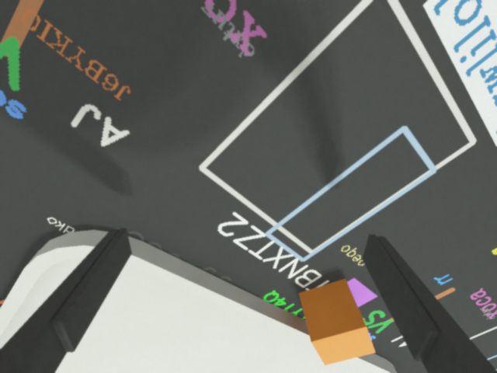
the cube left-right relation to gripper	right
point <292, 95> L/R of the gripper	right
fingertips to point <219, 141>	41 millimetres
fingertips to point <239, 242>	38 millimetres
